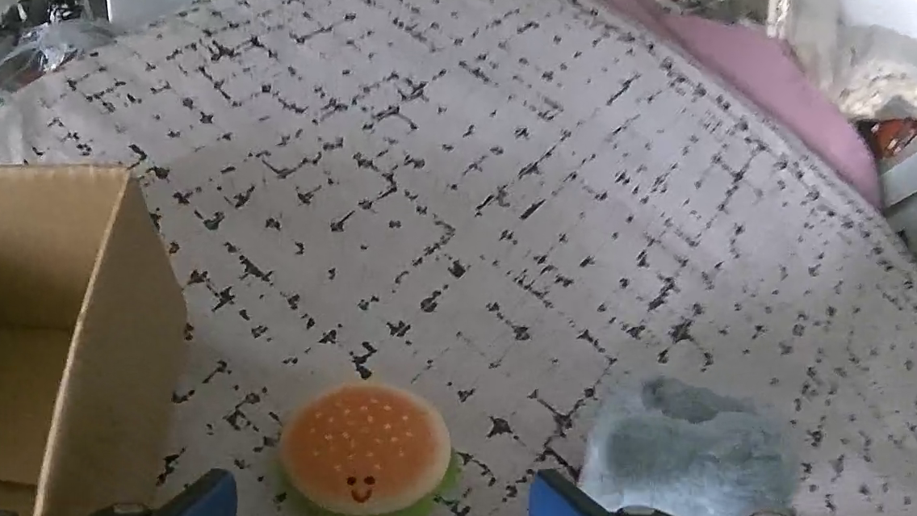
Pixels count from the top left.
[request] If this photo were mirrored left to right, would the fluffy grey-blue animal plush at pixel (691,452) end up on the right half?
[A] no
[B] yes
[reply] A
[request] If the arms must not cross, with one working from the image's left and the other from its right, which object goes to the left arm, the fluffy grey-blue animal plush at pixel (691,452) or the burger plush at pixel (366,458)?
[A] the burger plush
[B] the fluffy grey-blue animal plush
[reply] A
